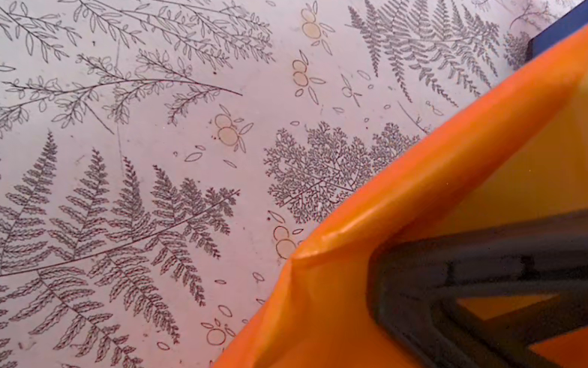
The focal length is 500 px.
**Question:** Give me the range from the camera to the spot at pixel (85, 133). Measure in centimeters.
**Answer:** 22cm.

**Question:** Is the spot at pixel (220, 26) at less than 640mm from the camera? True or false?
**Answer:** True.

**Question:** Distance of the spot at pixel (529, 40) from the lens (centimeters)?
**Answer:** 41cm.

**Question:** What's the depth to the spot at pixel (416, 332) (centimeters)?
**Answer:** 10cm.

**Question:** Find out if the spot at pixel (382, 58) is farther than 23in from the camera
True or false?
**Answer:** False.

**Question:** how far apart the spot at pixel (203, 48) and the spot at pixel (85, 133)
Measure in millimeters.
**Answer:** 73mm.

